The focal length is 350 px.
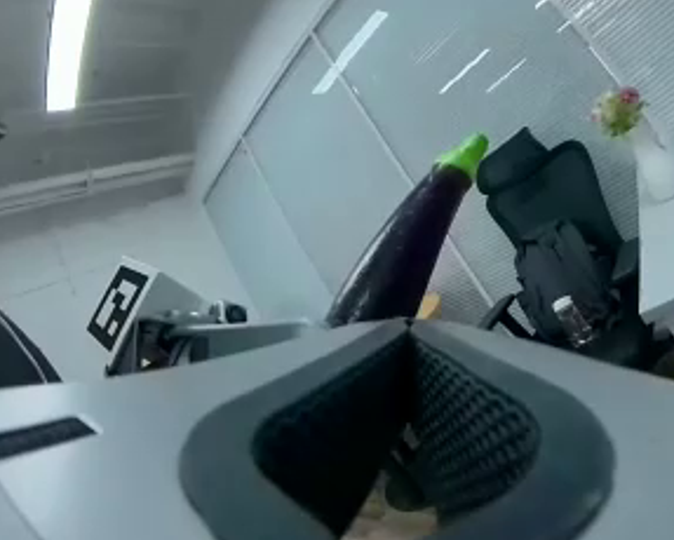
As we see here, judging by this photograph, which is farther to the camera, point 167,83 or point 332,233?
point 167,83

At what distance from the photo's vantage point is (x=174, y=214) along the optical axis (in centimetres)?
362.7

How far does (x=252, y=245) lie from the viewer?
3280 millimetres

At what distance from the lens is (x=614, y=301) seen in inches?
40.38

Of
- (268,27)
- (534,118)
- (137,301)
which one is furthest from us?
(268,27)

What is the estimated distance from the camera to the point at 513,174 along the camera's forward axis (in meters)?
1.326

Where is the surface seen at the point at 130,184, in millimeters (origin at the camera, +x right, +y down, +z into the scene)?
(-1935, -677, 3157)

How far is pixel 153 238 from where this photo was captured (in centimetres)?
344.5

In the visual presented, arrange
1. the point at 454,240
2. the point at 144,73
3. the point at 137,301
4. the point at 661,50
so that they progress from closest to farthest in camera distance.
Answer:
the point at 137,301 → the point at 661,50 → the point at 454,240 → the point at 144,73

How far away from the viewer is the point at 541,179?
1.263m

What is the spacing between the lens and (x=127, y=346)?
221 millimetres

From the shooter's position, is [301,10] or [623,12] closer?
[623,12]

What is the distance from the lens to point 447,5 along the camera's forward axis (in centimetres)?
129.2

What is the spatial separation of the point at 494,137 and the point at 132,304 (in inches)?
63.45

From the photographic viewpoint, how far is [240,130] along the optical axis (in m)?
2.725

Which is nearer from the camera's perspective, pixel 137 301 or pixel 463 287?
pixel 137 301

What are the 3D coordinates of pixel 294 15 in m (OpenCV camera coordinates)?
(-0.348, -1.580, 1.912)

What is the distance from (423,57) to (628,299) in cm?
141.4

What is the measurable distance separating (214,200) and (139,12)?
1825mm

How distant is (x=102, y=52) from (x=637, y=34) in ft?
12.654

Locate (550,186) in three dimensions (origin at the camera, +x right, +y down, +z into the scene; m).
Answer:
(0.853, -0.297, 1.235)

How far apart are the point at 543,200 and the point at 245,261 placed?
278.9 centimetres

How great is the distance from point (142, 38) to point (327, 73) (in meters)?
2.024
